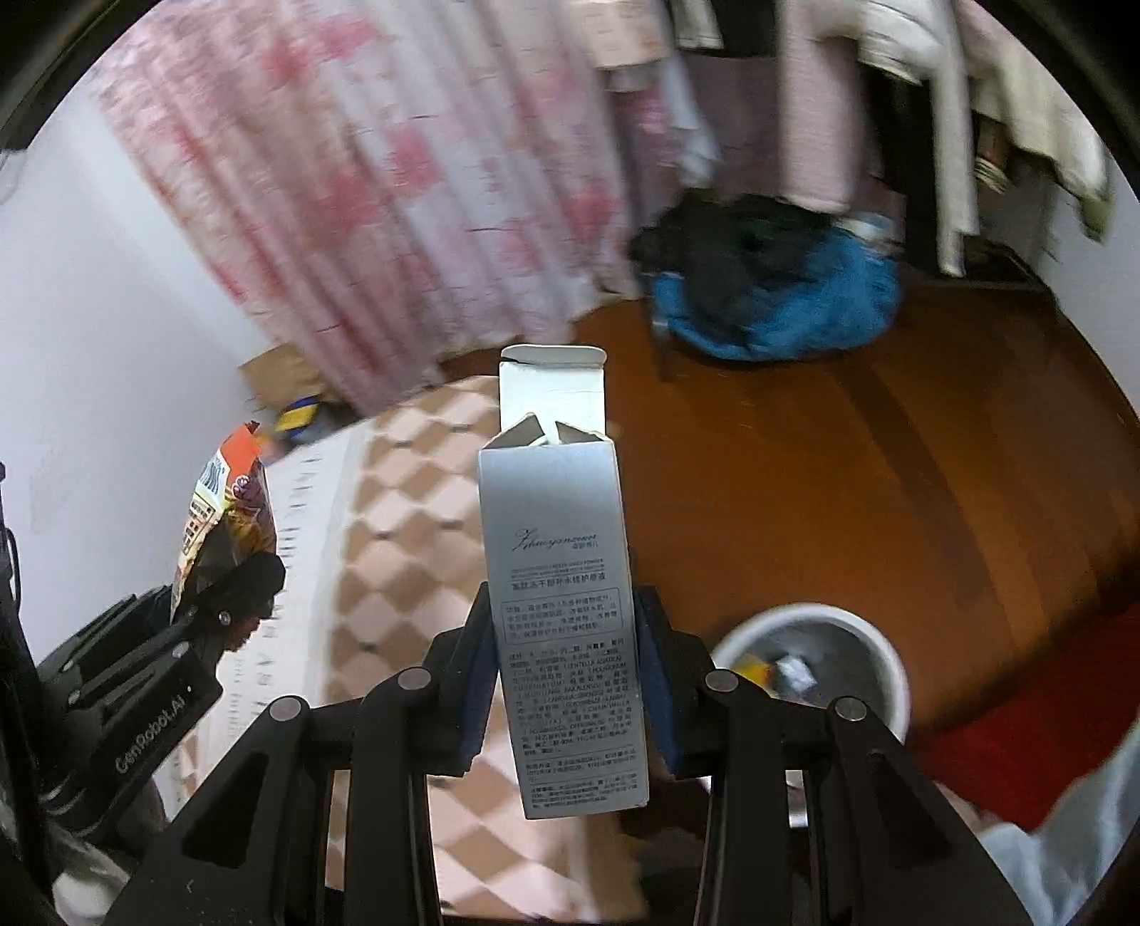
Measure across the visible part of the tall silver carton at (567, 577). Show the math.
Actual span ≈ 3.5 cm
Edge pixels: (489, 586), (629, 570)
Span in the image = √((629 − 489)² + (586 − 570)²) = 141 px
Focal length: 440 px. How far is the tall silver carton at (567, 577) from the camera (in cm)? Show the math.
Depth = focal length × actual span ÷ span in the image = 440 × 3.5 ÷ 141 = 10.9 cm
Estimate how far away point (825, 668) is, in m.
0.48
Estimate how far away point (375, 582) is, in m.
0.40
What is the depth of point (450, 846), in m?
0.25
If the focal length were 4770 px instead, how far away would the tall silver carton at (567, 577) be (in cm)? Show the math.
Depth = focal length × actual span ÷ span in the image = 4770 × 3.5 ÷ 141 = 118.4 cm
